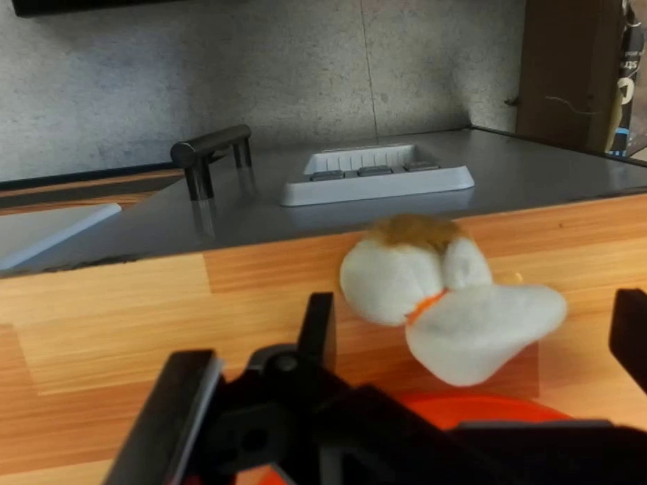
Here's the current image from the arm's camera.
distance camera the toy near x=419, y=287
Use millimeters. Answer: About 149 mm.
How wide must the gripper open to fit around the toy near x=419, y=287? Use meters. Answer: Just about 0.036 m.
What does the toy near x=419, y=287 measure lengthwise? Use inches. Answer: around 2.4 in
